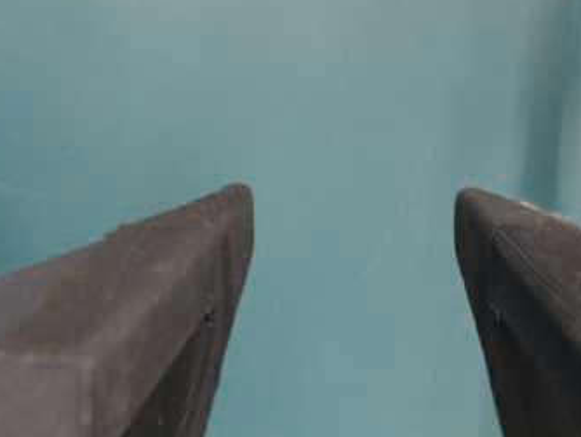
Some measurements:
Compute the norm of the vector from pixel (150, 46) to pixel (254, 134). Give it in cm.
about 3.1 cm

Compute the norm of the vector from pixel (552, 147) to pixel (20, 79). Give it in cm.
about 11.6 cm

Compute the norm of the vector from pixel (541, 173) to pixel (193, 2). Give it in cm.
about 8.5 cm

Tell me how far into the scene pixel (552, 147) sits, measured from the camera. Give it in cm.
about 23.8 cm

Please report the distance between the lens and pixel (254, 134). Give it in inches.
about 9.3 in

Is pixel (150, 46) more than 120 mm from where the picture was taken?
yes

